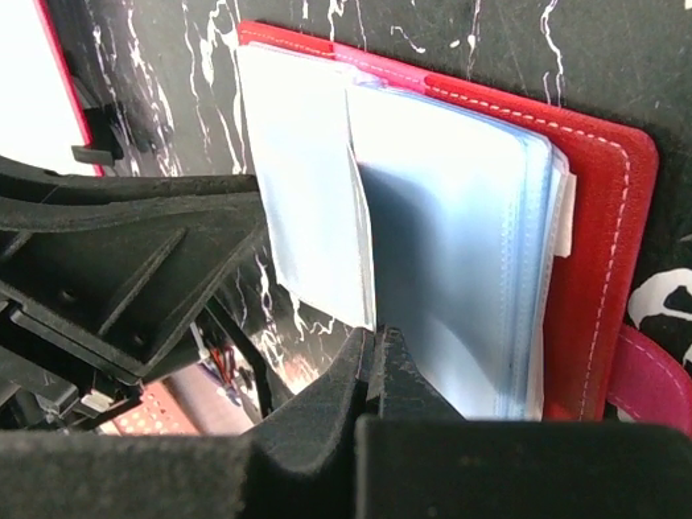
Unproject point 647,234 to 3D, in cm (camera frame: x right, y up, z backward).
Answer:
(5.6, 0.5, -10.1)

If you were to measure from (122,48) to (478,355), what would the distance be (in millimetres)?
316

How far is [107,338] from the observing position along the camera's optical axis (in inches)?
8.43

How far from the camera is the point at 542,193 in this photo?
4.46 inches

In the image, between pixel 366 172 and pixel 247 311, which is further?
pixel 247 311

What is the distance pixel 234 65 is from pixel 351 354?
15.5 centimetres

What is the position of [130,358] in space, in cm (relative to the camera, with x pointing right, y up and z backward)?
(-7.8, -3.6, -21.8)

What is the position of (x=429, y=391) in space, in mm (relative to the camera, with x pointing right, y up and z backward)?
(14, -23, -96)

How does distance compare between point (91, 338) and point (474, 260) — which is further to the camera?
point (91, 338)

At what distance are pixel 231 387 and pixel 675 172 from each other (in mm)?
440

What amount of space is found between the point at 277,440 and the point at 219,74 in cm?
20.4

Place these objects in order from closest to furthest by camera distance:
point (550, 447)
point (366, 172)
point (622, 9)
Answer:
point (550, 447)
point (622, 9)
point (366, 172)

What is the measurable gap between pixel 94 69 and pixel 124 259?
0.964 ft

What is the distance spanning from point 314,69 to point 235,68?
7.8 centimetres

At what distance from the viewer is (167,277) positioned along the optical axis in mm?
224

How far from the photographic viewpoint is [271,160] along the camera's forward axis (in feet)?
0.65

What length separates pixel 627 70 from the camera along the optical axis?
9.4cm

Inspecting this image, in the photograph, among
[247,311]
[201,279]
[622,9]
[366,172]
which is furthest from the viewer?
[247,311]

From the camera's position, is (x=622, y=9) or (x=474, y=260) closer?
(x=622, y=9)

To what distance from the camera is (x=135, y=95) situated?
0.38 m

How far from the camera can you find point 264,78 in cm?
18.3

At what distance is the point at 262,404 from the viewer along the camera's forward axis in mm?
410

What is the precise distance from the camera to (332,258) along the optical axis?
0.632 feet
